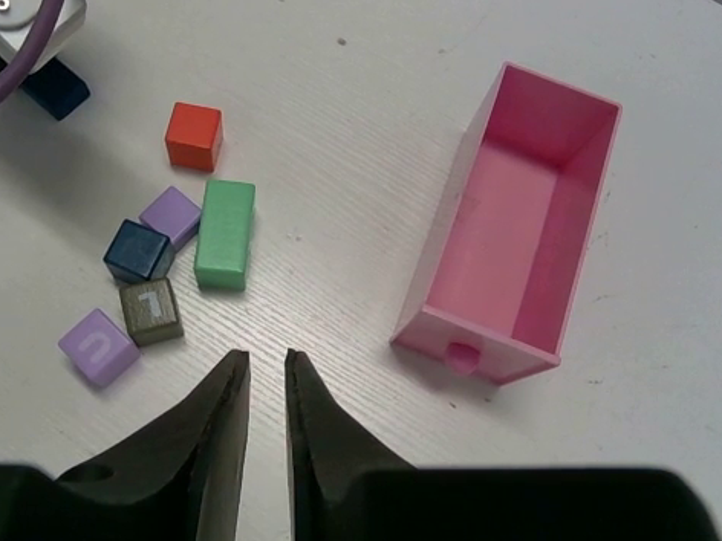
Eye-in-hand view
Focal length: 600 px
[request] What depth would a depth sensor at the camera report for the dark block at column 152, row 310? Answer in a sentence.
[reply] The dark block at column 152, row 310 sits about 33.3cm away.
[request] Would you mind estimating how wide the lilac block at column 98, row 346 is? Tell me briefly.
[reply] Around 3.5cm across.
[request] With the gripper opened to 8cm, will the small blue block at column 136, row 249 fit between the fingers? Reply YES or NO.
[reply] YES
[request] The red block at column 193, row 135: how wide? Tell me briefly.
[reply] roughly 3.5cm
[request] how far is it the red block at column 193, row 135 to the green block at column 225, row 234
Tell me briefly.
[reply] roughly 7.0cm
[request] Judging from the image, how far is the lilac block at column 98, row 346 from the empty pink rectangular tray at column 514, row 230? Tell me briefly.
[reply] Roughly 27.1cm in a straight line.
